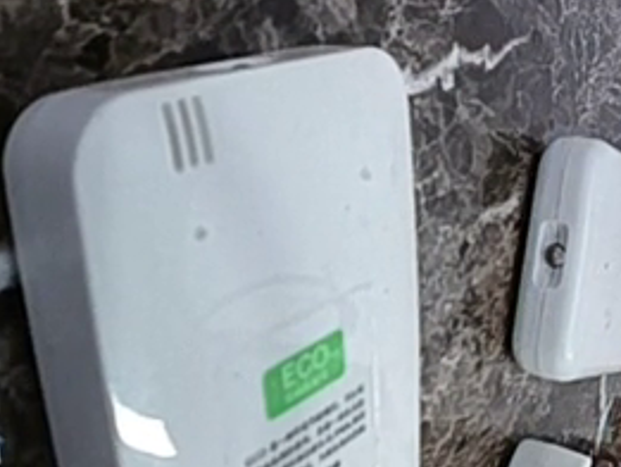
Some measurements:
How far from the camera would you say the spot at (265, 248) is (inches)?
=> 3.5 inches or so.
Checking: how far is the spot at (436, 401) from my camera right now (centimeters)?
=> 16.1 centimeters or so.
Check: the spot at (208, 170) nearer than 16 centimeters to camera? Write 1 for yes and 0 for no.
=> 1
